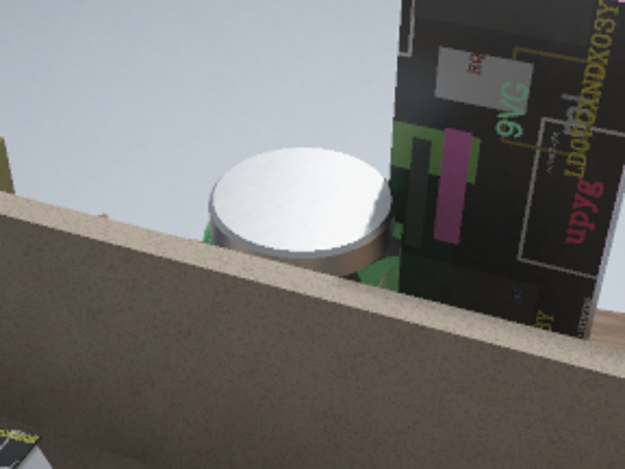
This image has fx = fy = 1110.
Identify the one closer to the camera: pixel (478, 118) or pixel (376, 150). Pixel (478, 118), I think.
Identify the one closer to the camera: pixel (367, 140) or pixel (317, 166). Pixel (317, 166), I think.
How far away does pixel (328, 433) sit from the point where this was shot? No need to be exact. Around 41 cm.
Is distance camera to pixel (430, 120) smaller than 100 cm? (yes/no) Yes.
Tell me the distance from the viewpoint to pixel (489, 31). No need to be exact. About 41 cm from the camera.
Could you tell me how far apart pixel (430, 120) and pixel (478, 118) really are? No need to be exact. Somewhere around 2 cm.
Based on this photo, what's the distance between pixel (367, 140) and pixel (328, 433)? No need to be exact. About 198 cm apart.
